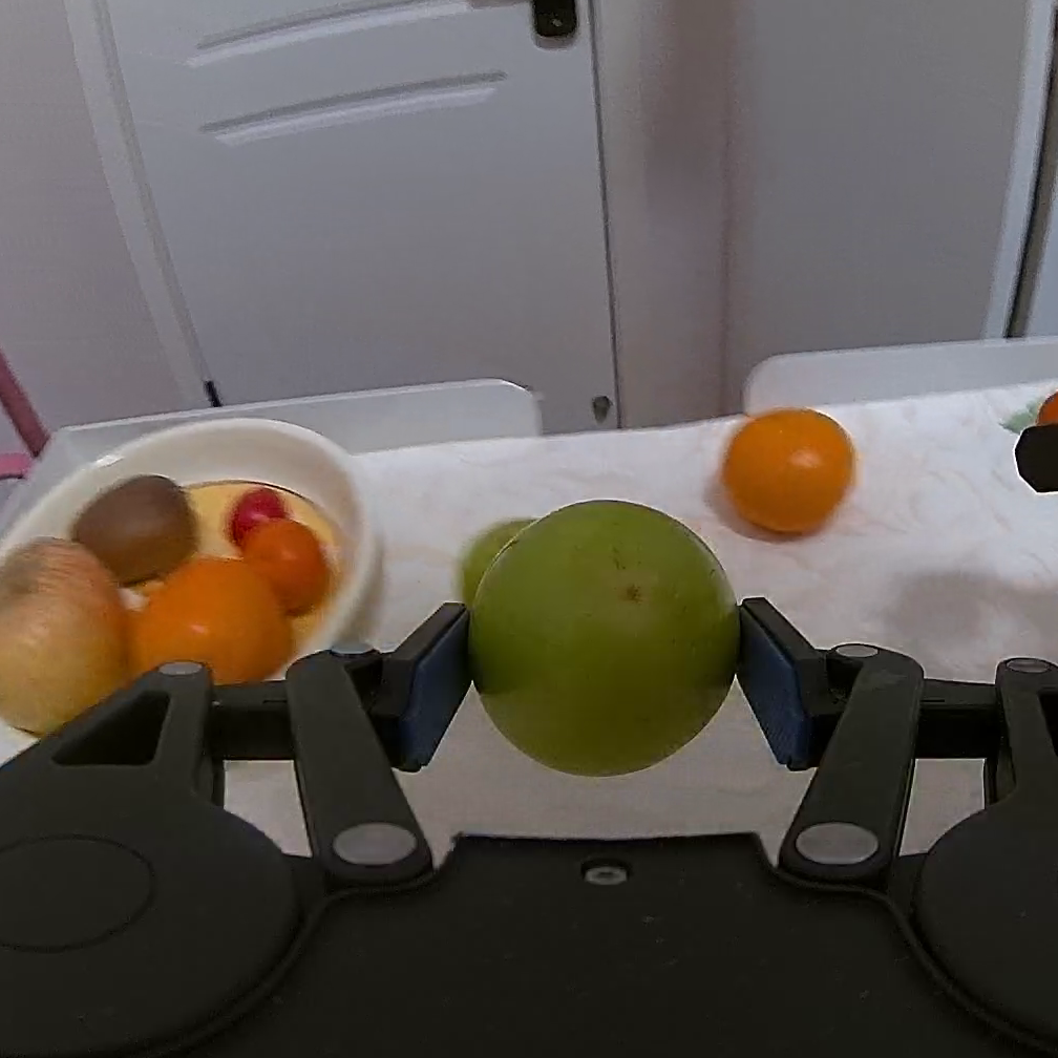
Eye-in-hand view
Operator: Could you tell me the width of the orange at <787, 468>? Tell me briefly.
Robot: Best guess: 54 millimeters.
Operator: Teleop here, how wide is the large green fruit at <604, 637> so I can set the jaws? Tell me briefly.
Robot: About 47 millimeters.
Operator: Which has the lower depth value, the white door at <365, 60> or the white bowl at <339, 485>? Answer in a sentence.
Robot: I'd say the white bowl.
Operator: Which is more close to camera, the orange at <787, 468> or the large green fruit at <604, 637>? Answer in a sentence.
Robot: The large green fruit is closer.
